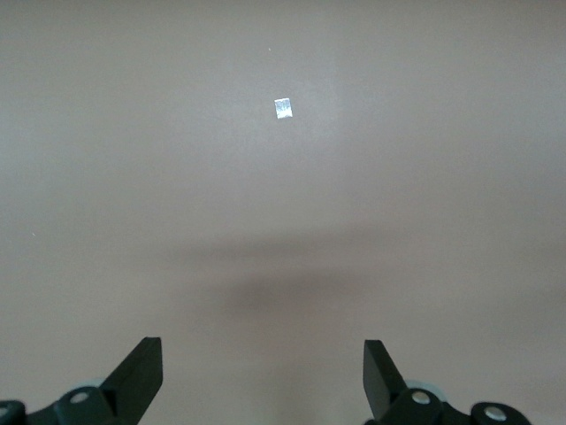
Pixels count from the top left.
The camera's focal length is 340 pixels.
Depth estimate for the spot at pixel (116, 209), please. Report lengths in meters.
0.579

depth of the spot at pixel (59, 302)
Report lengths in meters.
0.604

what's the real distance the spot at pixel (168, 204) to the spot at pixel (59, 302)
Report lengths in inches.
10.6

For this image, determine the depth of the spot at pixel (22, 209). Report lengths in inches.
22.8

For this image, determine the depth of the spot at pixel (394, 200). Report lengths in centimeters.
57.8

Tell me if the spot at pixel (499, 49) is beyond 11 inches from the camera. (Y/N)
Y.

